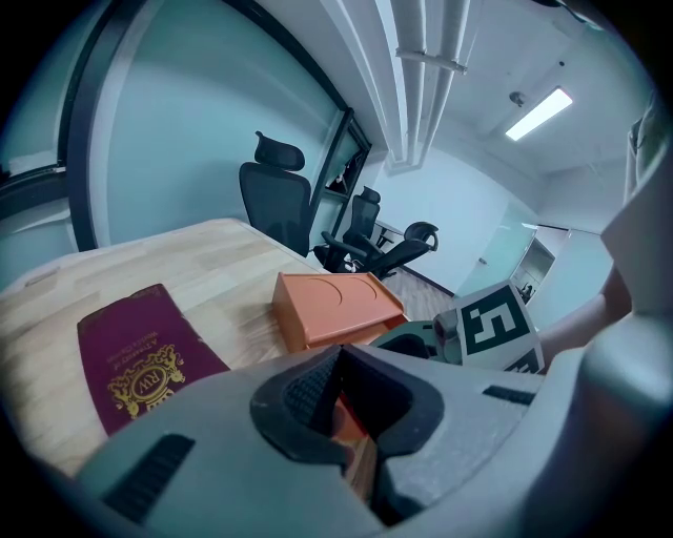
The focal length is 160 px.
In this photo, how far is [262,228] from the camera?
0.67 meters

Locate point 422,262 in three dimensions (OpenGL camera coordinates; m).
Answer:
(1.672, 0.112, -2.976)

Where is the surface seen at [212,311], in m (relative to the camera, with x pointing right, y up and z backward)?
(-0.222, -0.078, -0.233)

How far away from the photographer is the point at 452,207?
2.51 meters

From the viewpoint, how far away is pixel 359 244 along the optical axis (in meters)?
1.76

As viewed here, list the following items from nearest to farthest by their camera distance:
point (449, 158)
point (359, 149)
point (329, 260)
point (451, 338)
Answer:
point (451, 338)
point (329, 260)
point (359, 149)
point (449, 158)

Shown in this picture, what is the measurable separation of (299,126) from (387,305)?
1.34 meters

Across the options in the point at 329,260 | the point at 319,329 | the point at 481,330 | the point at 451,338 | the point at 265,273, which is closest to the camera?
the point at 481,330

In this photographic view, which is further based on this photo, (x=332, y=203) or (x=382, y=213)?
(x=382, y=213)

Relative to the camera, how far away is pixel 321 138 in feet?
3.92

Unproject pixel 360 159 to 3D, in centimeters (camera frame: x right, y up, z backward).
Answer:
(30.5, 155.8, -200.9)

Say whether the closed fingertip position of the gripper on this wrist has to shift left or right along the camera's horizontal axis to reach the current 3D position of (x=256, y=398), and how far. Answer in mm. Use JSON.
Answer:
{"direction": "left", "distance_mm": 36}

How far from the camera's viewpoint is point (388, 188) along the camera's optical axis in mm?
2769

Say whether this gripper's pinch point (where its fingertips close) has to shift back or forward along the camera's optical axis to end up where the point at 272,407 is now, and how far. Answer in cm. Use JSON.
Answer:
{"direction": "back", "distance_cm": 7.0}

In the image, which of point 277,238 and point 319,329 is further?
point 277,238

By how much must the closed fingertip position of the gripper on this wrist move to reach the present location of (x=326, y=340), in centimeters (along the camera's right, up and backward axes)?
(-2.6, -5.2, -10.6)

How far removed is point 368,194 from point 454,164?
2.02m

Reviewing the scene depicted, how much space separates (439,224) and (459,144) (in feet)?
5.41

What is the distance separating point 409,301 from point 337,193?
179.9cm

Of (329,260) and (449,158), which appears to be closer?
(329,260)

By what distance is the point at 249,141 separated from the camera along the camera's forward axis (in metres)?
0.71

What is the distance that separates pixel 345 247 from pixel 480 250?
312.1 cm

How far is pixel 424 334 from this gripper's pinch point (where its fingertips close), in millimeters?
118

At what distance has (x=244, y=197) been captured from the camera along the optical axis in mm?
551

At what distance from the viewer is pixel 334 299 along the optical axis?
0.29 meters

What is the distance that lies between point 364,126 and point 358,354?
2.13 metres

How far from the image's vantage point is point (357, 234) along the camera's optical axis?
5.838 ft
